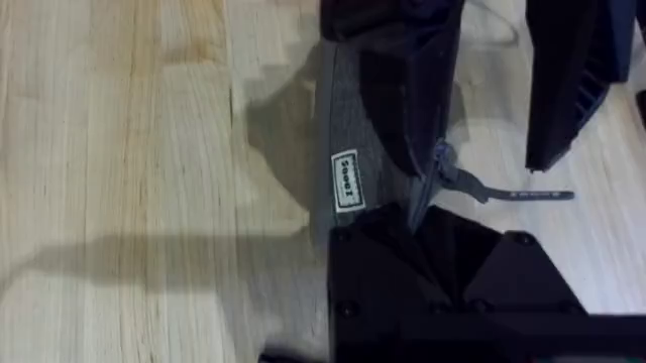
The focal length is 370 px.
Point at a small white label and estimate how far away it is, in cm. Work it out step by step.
Location: (348, 193)
Endpoints: (341, 152), (351, 211)
Size in the image = √((351 - 341)² + (211 - 152)²) = 60 px
Actual size ≈ 3.4 cm
Depth = focal length · actual size / size in the image = 370 · 3.4 / 60 = 21.0 cm
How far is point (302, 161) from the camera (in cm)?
27.0
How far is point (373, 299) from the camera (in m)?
0.130
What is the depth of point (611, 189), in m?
0.341
